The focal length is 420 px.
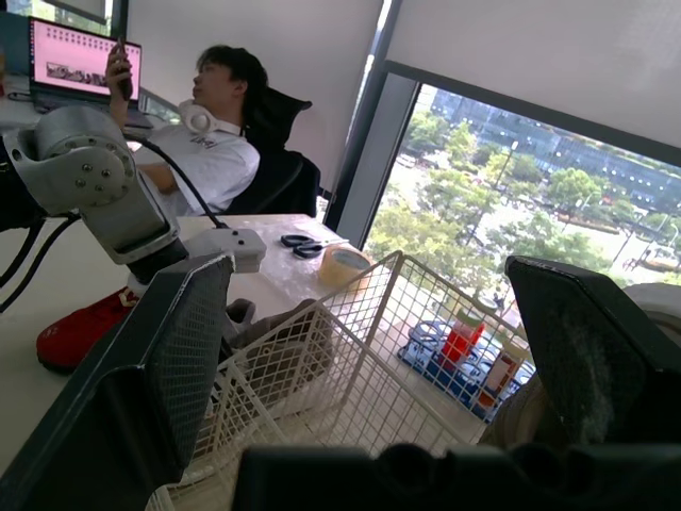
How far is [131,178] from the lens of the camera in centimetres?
29.2

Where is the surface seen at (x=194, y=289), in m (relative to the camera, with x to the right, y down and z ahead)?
(-0.027, 0.006, 0.077)

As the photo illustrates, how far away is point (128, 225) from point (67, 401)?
0.925 ft

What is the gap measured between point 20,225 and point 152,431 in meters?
0.296

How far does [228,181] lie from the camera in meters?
1.021

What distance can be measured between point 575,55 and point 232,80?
794mm

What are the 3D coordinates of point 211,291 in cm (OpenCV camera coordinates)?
(-2.7, 0.7, 8.6)

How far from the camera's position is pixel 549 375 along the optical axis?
0.081m

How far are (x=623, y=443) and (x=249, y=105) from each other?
3.858 ft

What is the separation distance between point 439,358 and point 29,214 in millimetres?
487

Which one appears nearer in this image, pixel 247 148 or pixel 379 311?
pixel 379 311

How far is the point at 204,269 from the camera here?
8.2cm

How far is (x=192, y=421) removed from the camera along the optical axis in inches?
2.92

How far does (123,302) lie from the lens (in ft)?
1.397

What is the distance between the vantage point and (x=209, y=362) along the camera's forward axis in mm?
86

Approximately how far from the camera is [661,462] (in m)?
0.046

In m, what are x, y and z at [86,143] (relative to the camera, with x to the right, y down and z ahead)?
(-0.168, -0.075, 0.269)

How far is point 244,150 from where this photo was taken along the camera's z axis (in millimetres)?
1045

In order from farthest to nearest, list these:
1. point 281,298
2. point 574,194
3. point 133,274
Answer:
point 574,194, point 281,298, point 133,274

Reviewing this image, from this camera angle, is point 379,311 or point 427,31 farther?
point 427,31

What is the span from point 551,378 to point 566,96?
0.949 meters

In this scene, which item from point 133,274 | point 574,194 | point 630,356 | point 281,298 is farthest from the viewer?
point 574,194
